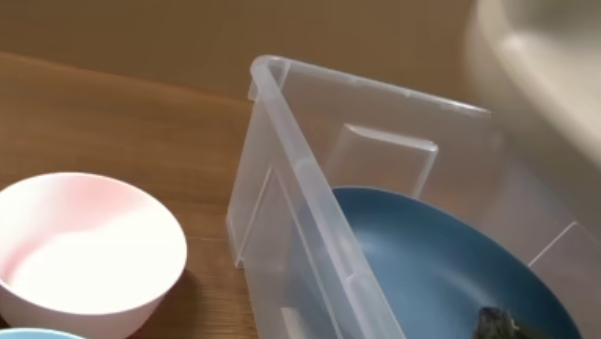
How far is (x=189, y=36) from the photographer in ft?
1.90

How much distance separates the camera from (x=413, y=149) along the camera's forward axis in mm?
449

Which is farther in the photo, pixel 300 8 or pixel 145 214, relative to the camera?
pixel 300 8

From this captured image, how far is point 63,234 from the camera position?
1.059ft

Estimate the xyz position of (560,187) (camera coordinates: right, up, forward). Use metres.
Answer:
(0.103, -0.007, 0.220)

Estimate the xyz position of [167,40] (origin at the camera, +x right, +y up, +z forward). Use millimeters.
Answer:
(-155, 150, 573)

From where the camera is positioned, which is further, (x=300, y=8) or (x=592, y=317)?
(x=300, y=8)

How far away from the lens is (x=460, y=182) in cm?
49.5

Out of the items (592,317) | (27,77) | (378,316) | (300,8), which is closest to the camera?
(378,316)

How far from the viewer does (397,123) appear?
0.44 metres

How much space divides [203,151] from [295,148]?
0.811 feet

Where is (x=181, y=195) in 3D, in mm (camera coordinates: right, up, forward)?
(-103, -22, 429)

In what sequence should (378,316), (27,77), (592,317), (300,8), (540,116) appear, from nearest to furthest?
(378,316), (540,116), (592,317), (27,77), (300,8)

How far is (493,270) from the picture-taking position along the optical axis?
422 mm

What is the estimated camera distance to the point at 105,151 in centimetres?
44.2

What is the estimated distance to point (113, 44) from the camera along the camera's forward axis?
55.8 centimetres

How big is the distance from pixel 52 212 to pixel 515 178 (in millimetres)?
400

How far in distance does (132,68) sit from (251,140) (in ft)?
0.92

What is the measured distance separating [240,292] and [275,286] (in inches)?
2.11

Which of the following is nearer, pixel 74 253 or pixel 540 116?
pixel 540 116

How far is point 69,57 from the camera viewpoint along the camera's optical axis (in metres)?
0.55

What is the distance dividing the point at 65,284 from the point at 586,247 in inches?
15.08

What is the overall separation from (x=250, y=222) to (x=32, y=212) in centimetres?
14.5
